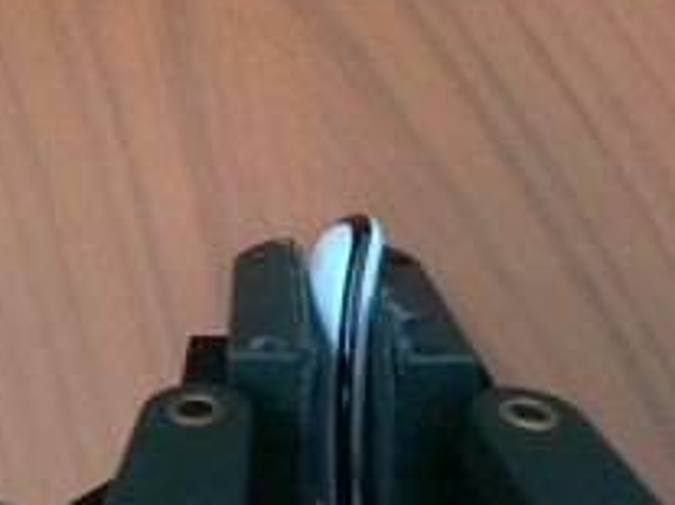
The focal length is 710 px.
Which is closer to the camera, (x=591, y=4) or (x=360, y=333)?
(x=360, y=333)

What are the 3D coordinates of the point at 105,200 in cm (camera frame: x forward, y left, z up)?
(12.5, 4.2, 1.0)

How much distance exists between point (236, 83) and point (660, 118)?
0.077 metres

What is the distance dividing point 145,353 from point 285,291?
4.4 centimetres

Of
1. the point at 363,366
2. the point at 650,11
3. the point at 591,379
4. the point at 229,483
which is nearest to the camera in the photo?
the point at 229,483

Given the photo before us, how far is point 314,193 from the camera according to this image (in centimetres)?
12.7

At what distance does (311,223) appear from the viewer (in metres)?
0.125

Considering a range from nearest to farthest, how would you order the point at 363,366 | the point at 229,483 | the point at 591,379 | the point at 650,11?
1. the point at 229,483
2. the point at 363,366
3. the point at 591,379
4. the point at 650,11

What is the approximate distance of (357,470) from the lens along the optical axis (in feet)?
0.261

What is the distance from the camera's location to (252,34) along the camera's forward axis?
13.6cm

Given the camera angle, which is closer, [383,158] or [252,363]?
[252,363]

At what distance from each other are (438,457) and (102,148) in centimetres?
8.6

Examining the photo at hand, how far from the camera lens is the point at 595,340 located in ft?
0.399

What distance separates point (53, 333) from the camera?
11.8 cm

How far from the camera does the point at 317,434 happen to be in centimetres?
8.0

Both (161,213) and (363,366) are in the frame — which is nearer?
(363,366)

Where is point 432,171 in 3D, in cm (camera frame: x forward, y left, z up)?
(12.9, -1.6, 1.5)

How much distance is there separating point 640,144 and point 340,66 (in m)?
0.055

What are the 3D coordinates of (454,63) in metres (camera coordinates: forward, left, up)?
(0.136, -0.021, 0.035)

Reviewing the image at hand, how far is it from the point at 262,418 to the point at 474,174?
7.1 cm

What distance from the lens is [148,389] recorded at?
11.6cm

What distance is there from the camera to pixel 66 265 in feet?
0.398
